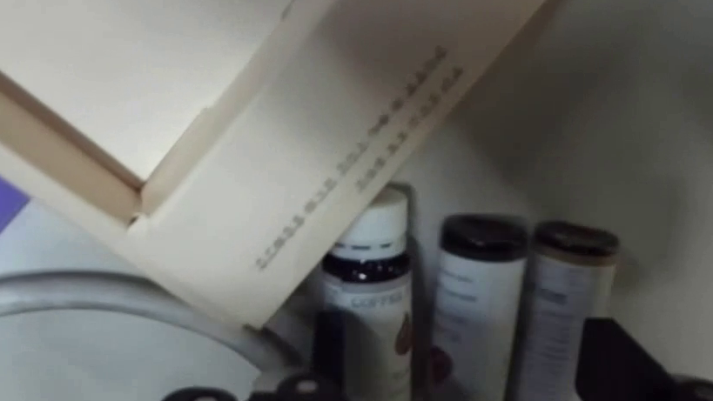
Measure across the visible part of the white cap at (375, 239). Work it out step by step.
True size: about 2.0 cm
Edges: (357, 260), (407, 204)
Size in the image = sqrt((407 - 357)^2 + (260 - 204)^2) = 75 px
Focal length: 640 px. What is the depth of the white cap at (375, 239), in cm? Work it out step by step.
Depth = focal length * true size / size in the image = 640 * 2.0 / 75 = 17.1 cm
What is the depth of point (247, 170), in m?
0.139
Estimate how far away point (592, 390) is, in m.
0.157
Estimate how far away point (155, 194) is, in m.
0.146
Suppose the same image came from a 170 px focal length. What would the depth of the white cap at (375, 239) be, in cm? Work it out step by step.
Depth = focal length * true size / size in the image = 170 * 2.0 / 75 = 4.5 cm
